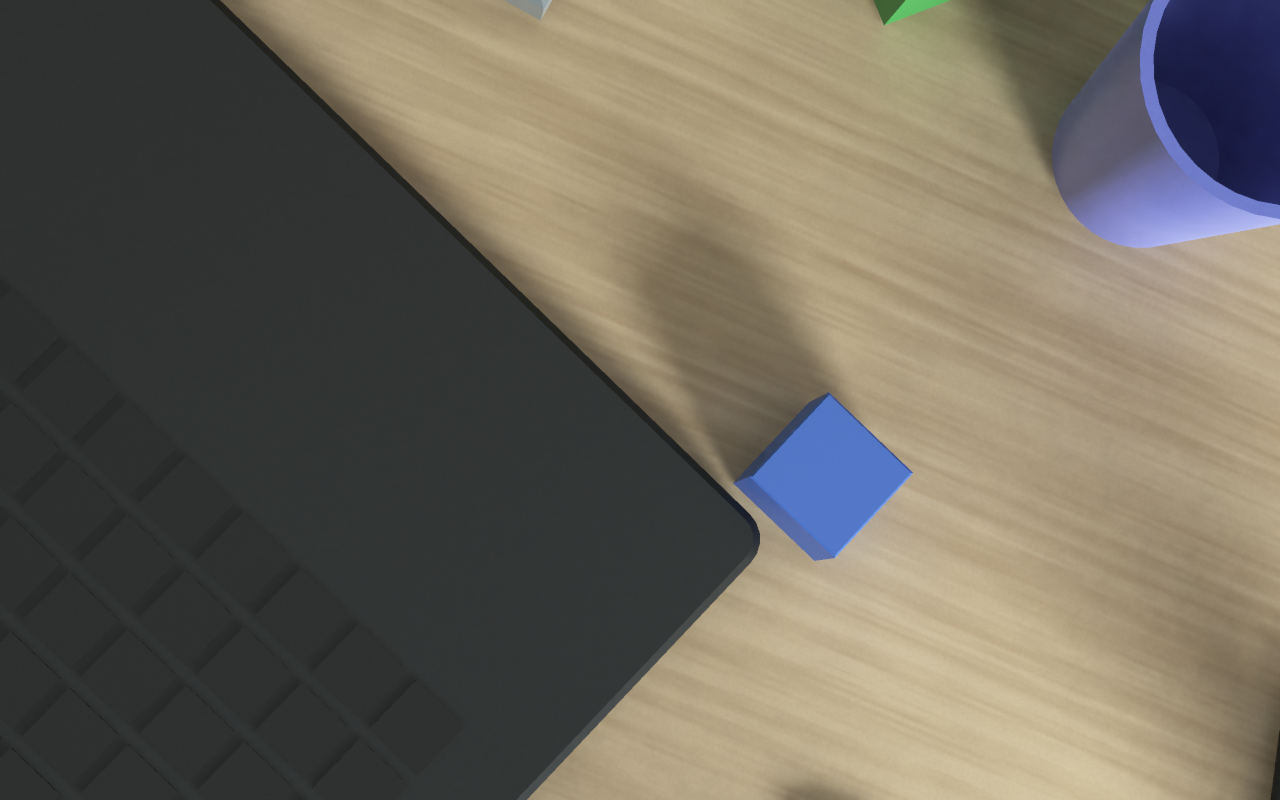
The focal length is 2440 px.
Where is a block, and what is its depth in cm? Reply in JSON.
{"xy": [823, 478], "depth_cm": 58.1}
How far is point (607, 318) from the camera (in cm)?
60.8
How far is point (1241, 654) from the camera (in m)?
0.617
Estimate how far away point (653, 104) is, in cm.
61.4
